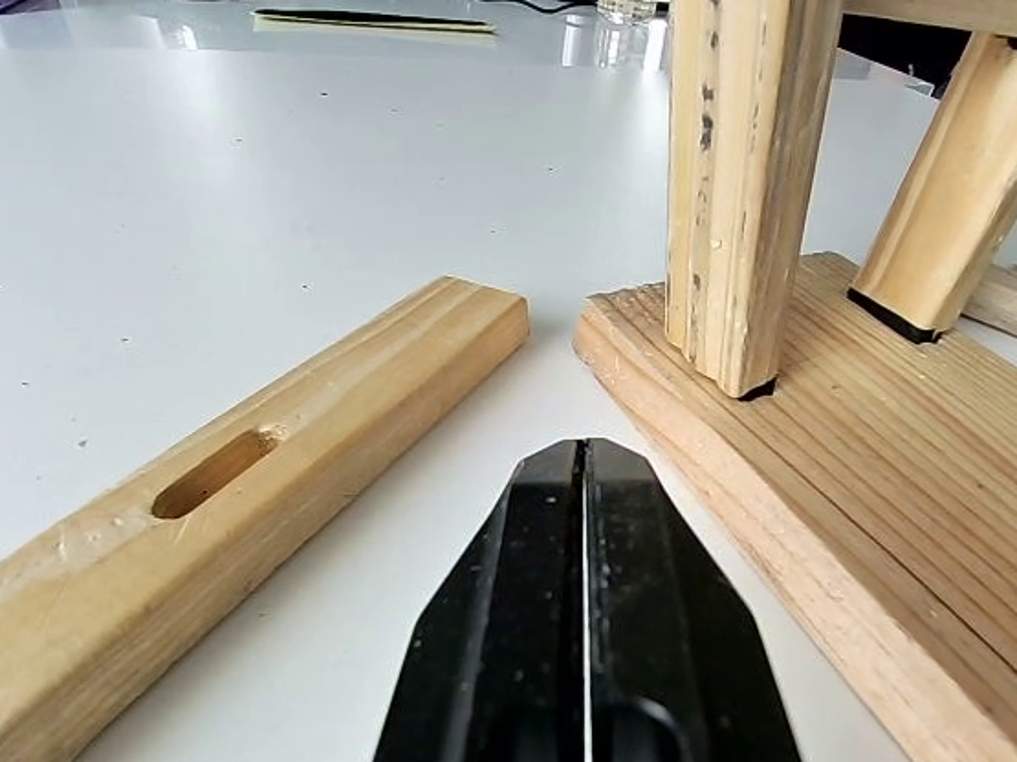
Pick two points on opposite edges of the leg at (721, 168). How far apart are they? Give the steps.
Real span ≈ 3.4 cm
Edge pixels: (671, 167), (812, 170)
Apparent span = √((812 − 671)² + (170 − 167)²) = 141 px
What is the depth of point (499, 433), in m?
0.175
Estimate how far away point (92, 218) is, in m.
0.229
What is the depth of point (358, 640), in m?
0.124
